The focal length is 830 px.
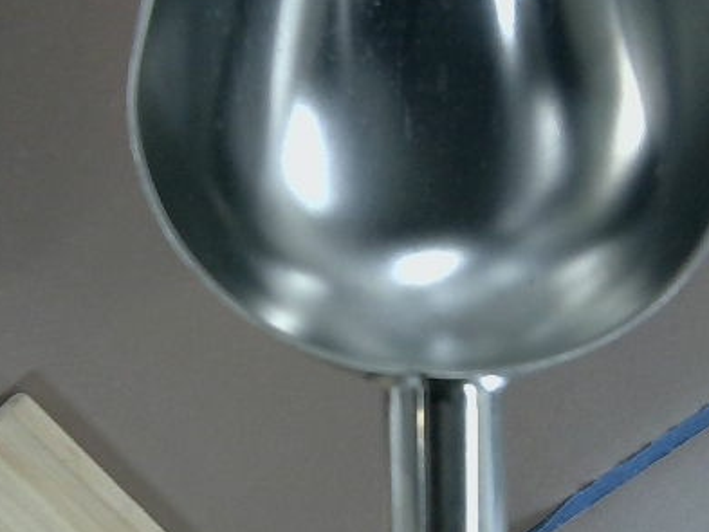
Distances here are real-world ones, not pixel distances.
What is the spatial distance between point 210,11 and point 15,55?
21.5 centimetres

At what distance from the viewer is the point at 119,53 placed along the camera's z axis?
1.088 feet

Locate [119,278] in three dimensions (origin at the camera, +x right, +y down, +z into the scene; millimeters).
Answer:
(-97, 5, 347)

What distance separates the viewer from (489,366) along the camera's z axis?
13.3 cm

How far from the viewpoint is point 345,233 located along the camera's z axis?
0.468 ft

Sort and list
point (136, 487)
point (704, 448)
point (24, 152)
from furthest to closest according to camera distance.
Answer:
point (704, 448)
point (136, 487)
point (24, 152)

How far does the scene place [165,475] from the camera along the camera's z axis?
0.36 m

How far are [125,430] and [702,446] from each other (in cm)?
26.8

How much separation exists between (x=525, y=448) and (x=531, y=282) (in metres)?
0.26

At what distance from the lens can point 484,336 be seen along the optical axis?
0.14 m

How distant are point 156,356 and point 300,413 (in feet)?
0.22

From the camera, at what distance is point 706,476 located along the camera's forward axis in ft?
1.30

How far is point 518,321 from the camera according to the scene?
0.14 m

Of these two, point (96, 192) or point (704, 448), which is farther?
point (704, 448)

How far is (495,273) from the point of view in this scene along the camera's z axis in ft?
0.46

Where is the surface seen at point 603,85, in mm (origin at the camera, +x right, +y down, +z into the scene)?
(43, -31, 145)

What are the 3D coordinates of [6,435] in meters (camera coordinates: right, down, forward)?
(-0.140, 0.068, 0.335)

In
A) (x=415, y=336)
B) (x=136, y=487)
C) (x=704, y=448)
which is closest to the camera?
(x=415, y=336)

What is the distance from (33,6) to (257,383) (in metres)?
0.17

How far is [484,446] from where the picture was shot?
0.11m

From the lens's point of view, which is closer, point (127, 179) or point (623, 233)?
point (623, 233)

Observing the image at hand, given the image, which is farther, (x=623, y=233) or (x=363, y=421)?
(x=363, y=421)

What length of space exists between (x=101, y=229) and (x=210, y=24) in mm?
215
